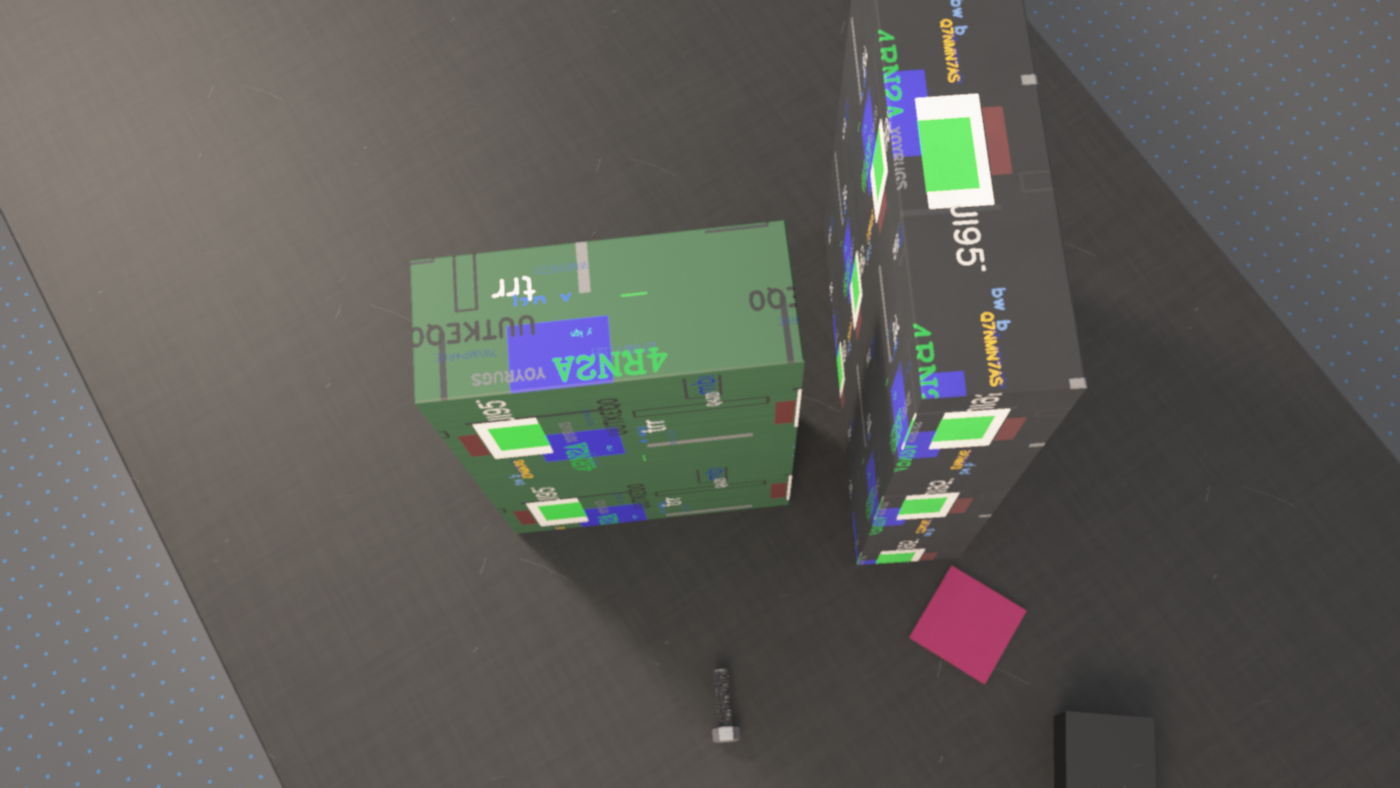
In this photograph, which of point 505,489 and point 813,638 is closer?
point 505,489

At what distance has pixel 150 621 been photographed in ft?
4.596

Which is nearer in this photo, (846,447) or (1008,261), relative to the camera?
(1008,261)

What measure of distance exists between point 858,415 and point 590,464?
0.466ft

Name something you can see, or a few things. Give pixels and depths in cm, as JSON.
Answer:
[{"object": "tile", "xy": [967, 624], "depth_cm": 71.3}]

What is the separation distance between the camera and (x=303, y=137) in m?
0.829

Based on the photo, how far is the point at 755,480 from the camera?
683 millimetres

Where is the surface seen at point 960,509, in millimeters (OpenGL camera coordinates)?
(123, -54, -614)

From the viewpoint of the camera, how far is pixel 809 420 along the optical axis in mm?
757

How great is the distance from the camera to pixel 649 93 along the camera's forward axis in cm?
83.0

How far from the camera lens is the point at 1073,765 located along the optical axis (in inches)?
26.08

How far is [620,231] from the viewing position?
80.0cm

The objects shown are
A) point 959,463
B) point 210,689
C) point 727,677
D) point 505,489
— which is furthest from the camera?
point 210,689

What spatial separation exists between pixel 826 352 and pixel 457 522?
23.6cm

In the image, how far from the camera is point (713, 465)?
647 mm

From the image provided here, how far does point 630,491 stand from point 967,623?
0.657ft

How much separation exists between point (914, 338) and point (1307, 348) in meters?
1.159

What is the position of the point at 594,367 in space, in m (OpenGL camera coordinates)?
(-0.042, 0.011, -0.519)
